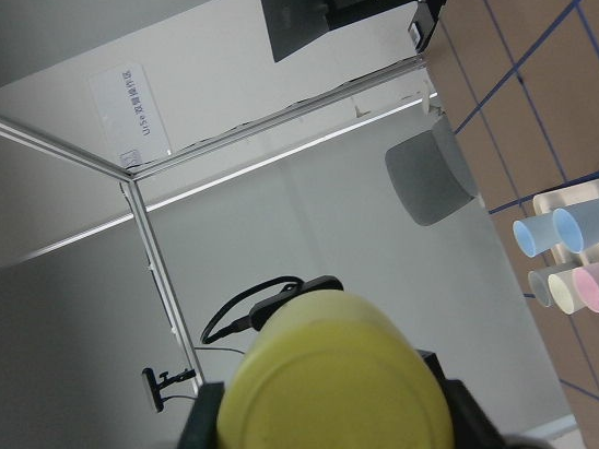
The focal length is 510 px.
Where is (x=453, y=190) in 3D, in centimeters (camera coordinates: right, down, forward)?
(65.6, -14.5, 218.2)

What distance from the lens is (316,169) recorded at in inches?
106.09

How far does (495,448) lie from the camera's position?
0.377 feet

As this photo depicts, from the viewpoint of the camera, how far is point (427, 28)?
1.311 metres

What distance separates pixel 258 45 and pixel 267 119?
1486 mm

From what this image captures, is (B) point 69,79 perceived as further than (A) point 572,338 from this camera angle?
Yes

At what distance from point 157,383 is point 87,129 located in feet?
6.321

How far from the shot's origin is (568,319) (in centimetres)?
115.5

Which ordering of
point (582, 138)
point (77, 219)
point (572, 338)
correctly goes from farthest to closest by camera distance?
point (77, 219), point (572, 338), point (582, 138)

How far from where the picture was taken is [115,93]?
2.831 meters

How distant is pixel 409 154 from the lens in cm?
225.9

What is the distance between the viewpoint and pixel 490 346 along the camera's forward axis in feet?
8.343

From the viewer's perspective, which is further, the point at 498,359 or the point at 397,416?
the point at 498,359

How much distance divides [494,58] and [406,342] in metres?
1.019

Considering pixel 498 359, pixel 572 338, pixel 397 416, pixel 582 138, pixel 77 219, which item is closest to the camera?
pixel 397 416

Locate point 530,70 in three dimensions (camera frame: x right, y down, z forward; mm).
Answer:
(409, -273, 902)

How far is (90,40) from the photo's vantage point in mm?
2941

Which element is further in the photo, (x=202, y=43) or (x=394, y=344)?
(x=202, y=43)

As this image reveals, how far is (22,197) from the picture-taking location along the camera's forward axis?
2.803 metres

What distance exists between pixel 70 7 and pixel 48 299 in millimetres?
1710

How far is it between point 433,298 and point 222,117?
1.474 m

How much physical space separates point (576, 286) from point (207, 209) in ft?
6.962

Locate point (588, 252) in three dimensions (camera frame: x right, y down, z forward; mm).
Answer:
(532, 52, 941)
